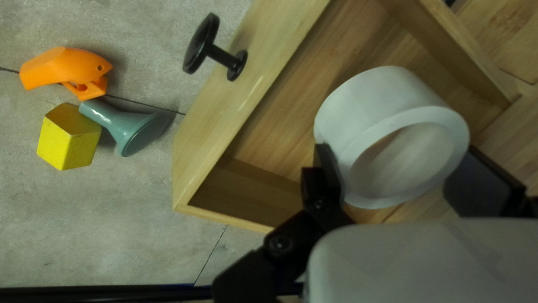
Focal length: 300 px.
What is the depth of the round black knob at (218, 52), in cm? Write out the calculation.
Real size ≈ 2.7 cm
Opposite edges: (191, 39), (244, 65)
Apparent size = sqrt((244 - 191)^2 + (65 - 39)^2) = 59 px
Depth = focal length * real size / apparent size = 300 * 2.7 / 59 = 13.7 cm
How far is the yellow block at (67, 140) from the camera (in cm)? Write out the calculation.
Real size ≈ 5.4 cm
Opposite edges: (58, 169), (78, 107)
Apparent size = sqrt((78 - 58)^2 + (169 - 107)^2) = 65 px
Depth = focal length * real size / apparent size = 300 * 5.4 / 65 = 24.9 cm
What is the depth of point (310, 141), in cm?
23.9
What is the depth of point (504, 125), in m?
0.175
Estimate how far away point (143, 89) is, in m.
0.268
